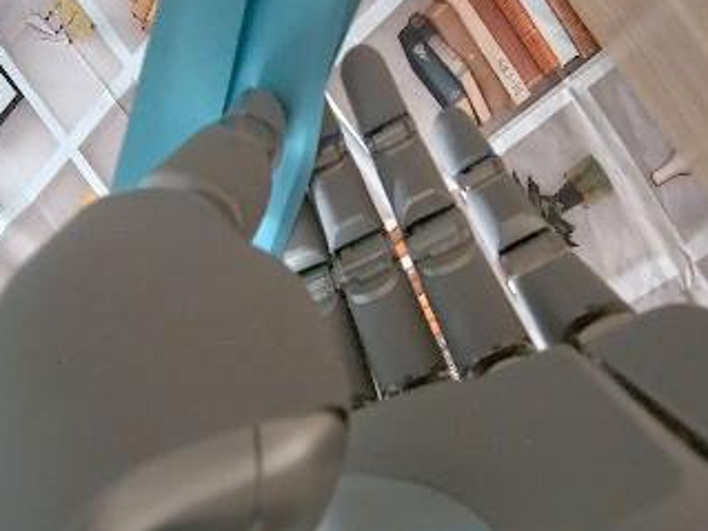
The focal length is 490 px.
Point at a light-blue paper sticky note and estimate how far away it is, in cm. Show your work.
Pixel: (256, 7)
Endpoints: (148, 48), (323, 98)
Size in the image = sqrt((323 - 148)^2 + (98 - 48)^2) = 182 px
Physical size: about 4.7 cm
Distance from the camera = focal length * physical size / size in the image = 490 * 4.7 / 182 = 12.7 cm
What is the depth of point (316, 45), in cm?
12.7
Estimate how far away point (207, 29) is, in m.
0.130
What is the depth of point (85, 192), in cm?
64.2
